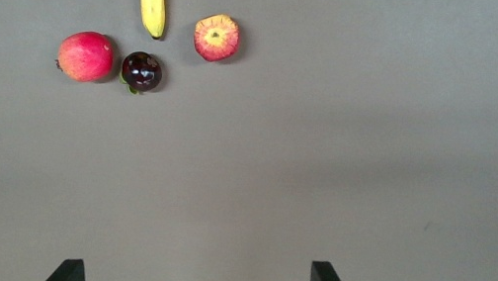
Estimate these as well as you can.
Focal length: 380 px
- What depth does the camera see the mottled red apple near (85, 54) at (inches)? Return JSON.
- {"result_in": 21.9}
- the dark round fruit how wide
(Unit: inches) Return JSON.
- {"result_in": 2.3}
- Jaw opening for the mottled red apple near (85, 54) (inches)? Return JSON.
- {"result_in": 3.1}
